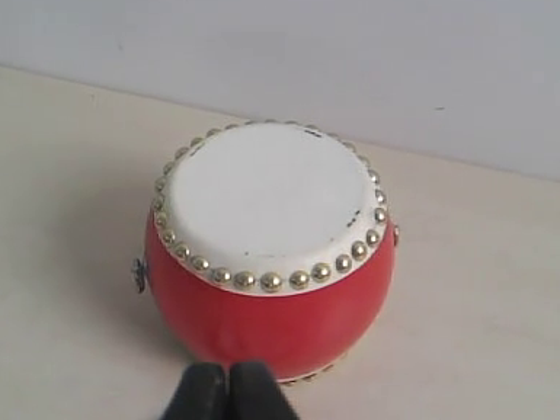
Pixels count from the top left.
distance from camera to the drum @ [269, 250] = 340 millimetres
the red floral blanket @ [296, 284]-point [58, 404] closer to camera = not in this picture
